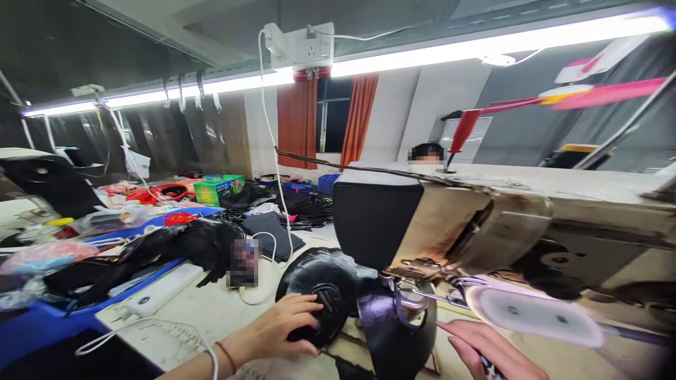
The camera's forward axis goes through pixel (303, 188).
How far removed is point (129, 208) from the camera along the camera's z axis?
779mm

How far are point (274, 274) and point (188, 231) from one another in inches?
12.55

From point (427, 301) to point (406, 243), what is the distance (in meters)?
0.201

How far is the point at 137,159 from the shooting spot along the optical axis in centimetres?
116.1

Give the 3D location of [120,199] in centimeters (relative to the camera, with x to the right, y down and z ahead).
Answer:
(-114.1, 9.0, 103.0)

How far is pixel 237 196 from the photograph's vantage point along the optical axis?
4.227 feet

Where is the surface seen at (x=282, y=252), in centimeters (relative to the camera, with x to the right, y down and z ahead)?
(-7.4, 29.9, 58.2)

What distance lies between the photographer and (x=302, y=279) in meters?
0.421

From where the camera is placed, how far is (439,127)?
271.3 cm

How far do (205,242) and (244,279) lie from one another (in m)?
0.189

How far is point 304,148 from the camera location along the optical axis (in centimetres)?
337.2

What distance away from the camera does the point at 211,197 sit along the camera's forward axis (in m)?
1.181

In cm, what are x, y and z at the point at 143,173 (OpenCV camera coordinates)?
(-116.6, -14.8, 120.5)

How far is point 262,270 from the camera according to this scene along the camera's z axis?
511mm

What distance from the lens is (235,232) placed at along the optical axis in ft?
1.908
